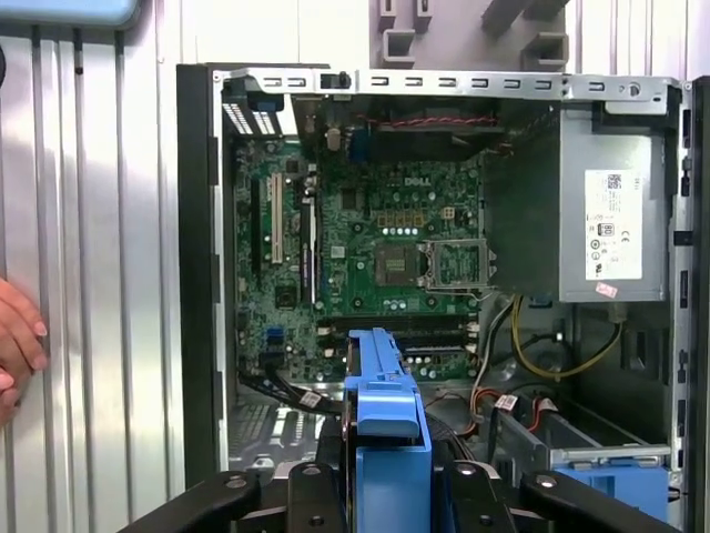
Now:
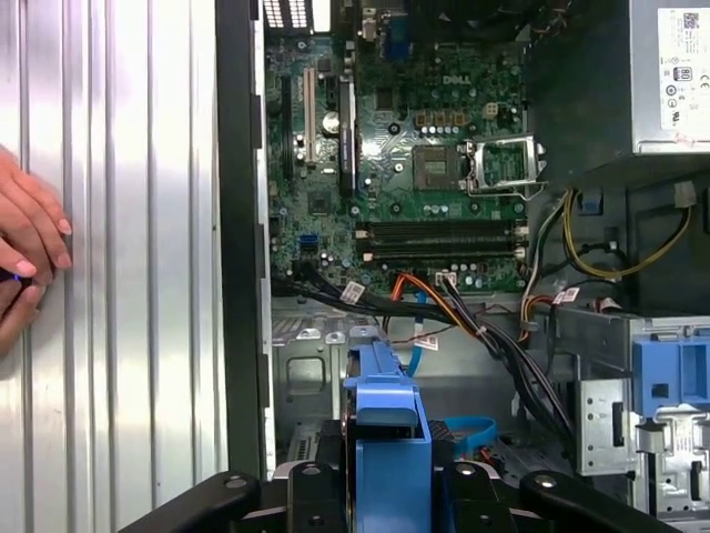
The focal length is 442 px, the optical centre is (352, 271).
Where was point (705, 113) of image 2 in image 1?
[624, 265]
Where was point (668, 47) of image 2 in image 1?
[593, 205]
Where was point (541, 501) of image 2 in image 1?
on the gripper
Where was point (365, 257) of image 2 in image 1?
[326, 352]
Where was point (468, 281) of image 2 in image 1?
[423, 372]
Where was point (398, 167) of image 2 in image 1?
[360, 265]
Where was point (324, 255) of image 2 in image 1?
[289, 348]
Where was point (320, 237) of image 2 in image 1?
[286, 329]
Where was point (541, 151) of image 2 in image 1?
[493, 257]
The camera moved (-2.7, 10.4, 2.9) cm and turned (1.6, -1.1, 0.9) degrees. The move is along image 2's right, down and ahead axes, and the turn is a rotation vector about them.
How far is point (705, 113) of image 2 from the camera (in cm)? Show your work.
In image 1: (624, 265)
Lens distortion: small
Without the rotation = (624, 265) rotated by (-1.6, 1.1, -0.9) degrees = (636, 273)
Disparity in y = 273 - 113 = 160 px
Pixels from centre = 273 - 271 = 2 px
Depth = (focal length · move down - pixels from centre · move ahead) / disparity = (442 · 10.4 - 2 · 2.9) / 160 = (4596.8 - 5.8) / 160 = 4591 / 160 = 28.7 cm
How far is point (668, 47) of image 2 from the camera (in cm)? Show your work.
In image 1: (593, 205)
Lens distortion: small
Without the rotation = (593, 205) rotated by (-1.6, 1.1, -0.9) degrees = (602, 213)
Disparity in y = 213 - 47 = 166 px
Pixels from centre = 213 - 271 = -58 px
Depth = (focal length · move down - pixels from centre · move ahead) / disparity = (442 · 10.4 - (-58) · 2.9) / 166 = (4596.8 - (-168.2)) / 166 = 4765 / 166 = 28.7 cm
